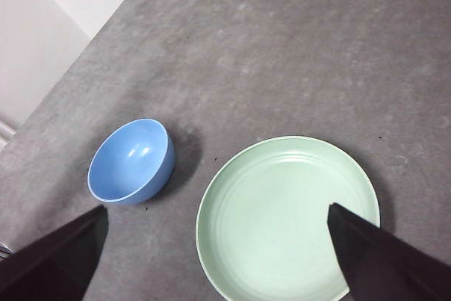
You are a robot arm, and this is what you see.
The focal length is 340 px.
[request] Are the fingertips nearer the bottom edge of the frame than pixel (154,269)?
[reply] no
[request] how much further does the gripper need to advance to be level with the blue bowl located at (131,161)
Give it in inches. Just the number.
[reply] 14.9
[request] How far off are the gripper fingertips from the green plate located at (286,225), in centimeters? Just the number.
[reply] 26.8
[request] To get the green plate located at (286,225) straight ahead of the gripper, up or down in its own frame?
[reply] down
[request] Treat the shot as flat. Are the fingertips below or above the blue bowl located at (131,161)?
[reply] below
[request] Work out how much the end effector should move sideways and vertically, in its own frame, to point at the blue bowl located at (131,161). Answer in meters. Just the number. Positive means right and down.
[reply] [-0.137, 0.162]
